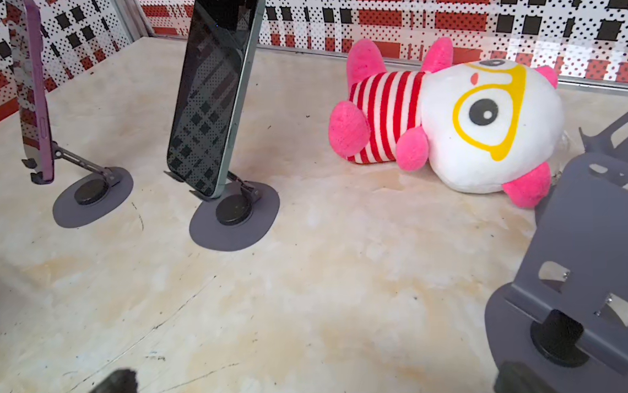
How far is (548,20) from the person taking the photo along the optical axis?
436mm

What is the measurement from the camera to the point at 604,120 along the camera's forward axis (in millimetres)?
356

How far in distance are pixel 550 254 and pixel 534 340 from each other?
6.9cm

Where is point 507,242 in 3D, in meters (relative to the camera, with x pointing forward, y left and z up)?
(0.283, -0.148, -0.033)

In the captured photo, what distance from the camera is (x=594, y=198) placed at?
0.170 meters

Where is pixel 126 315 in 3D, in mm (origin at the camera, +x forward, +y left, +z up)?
(295, 147, -87)

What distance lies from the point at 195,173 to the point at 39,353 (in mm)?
171

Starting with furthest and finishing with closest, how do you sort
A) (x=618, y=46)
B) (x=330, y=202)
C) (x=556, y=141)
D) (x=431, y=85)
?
(x=618, y=46), (x=330, y=202), (x=431, y=85), (x=556, y=141)

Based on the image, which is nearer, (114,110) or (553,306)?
(553,306)

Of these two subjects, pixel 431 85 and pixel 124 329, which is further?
pixel 431 85

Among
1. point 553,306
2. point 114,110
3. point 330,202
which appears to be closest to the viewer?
point 553,306

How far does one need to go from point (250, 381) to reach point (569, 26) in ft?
1.614

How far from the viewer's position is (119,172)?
428 mm

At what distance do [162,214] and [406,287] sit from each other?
242 mm

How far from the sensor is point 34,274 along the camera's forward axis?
34.1 cm

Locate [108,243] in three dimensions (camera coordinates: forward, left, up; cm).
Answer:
(35.3, 19.4, -4.1)

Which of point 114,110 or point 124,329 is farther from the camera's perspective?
point 114,110

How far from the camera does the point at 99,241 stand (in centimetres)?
35.7

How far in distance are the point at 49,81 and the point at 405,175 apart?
683 millimetres

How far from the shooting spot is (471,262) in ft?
0.906

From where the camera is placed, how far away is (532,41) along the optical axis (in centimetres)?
45.8

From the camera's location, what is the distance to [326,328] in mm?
260

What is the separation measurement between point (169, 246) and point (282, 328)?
0.139 meters
